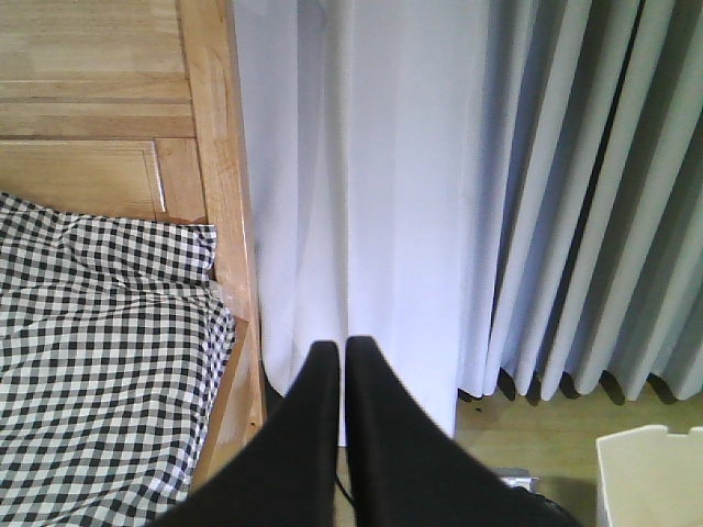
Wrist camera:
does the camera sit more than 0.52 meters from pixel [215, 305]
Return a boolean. True
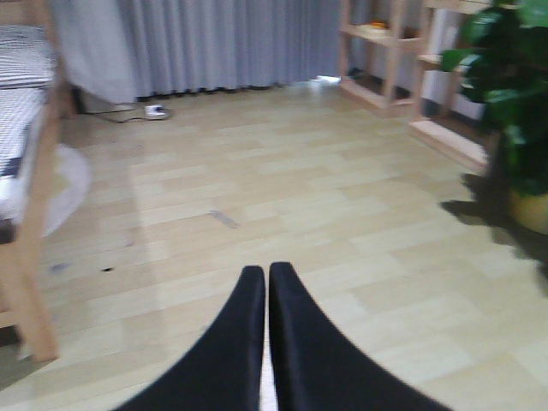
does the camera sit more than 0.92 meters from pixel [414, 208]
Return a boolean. True
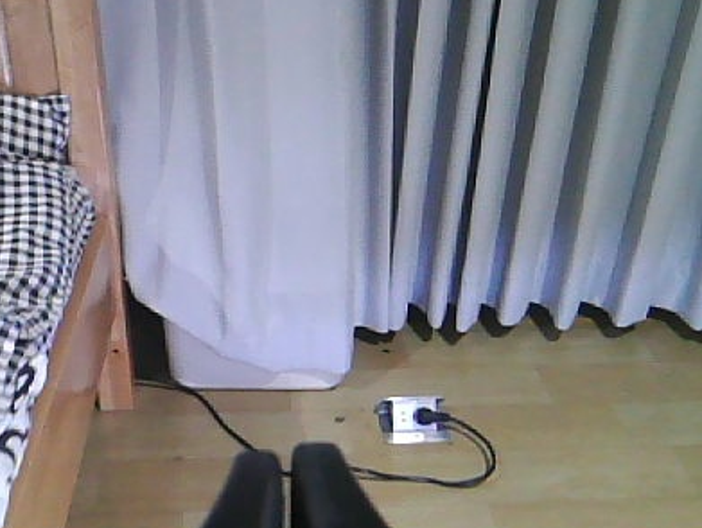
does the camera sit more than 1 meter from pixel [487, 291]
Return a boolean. True
